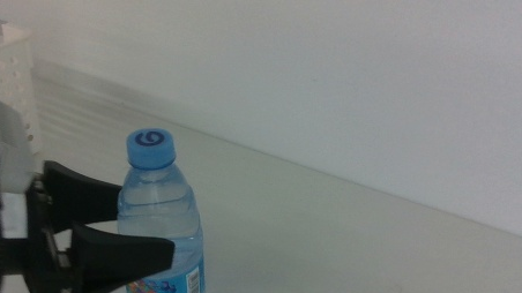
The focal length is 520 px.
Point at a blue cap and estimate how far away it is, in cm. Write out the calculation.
Location: (151, 155)
Edge pixels: (127, 148), (173, 148)
Span in the image = 173 − 127 = 46 px
Physical span ≈ 3.0 cm
Depth = focal length × physical span / span in the image = 520 × 3.0 / 46 = 33.9 cm
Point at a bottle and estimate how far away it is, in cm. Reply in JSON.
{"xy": [157, 205], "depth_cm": 35.9}
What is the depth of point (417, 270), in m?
0.492
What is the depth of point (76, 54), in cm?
75.8
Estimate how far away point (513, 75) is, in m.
0.464
